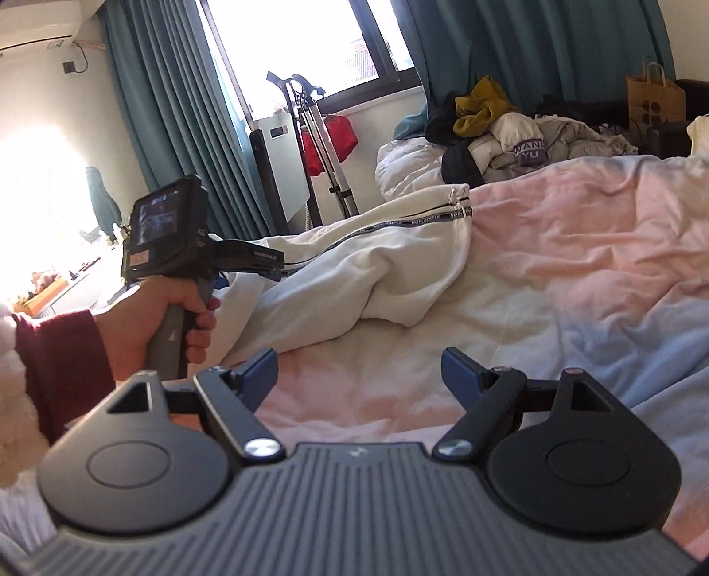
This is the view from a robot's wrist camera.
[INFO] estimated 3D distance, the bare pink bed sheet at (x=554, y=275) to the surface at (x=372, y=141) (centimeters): 138.9
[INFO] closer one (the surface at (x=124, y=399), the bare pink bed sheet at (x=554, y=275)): surface at (x=124, y=399)
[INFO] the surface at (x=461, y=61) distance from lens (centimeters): 114.9
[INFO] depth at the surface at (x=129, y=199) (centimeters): 164.4
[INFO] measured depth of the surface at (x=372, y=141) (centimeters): 153.0
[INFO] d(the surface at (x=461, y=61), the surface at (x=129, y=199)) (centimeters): 197.8
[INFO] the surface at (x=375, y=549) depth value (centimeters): 3.4
